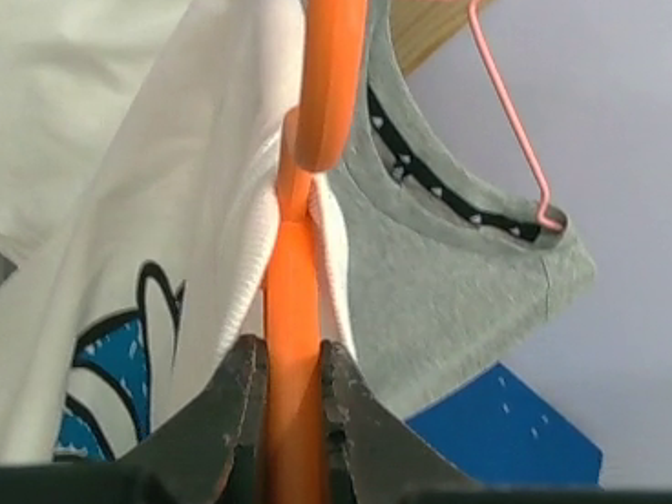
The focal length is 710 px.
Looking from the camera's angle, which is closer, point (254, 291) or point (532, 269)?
point (254, 291)

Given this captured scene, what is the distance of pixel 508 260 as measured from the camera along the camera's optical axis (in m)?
0.426

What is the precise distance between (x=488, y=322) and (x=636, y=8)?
1.092 ft

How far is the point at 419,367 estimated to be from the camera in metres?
0.471

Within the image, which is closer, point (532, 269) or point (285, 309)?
point (285, 309)

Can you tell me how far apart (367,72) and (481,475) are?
572 millimetres

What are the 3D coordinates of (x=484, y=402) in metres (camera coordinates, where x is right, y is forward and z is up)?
(0.182, 0.875, -0.185)

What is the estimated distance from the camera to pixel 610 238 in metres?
0.764

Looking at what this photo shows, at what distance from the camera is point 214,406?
0.100 m

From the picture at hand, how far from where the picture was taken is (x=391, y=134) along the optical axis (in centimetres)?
41.3

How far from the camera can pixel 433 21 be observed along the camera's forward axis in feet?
1.504

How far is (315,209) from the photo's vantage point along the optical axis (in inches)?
5.51

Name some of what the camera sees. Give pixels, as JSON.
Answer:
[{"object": "white t-shirt", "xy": [134, 240]}, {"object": "orange hanger", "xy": [311, 94]}]

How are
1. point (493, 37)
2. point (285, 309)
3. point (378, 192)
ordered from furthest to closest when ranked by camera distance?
point (493, 37), point (378, 192), point (285, 309)

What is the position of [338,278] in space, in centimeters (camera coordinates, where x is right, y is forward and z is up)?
(0.0, 13.8, -0.5)

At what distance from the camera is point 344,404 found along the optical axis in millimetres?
103

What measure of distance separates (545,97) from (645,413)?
1.586 feet

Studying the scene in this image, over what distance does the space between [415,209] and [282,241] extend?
29.3 centimetres
